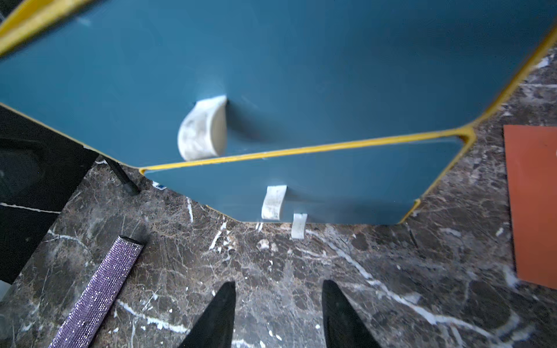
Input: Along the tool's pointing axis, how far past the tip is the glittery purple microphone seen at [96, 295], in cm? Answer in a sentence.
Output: Along the tool axis, the glittery purple microphone seen at [96, 295] sits beyond the tool tip by 10.4 centimeters.
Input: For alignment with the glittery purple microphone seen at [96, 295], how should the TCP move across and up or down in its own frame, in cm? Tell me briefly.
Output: It's 24.1 centimeters to the left and 15.8 centimeters down.
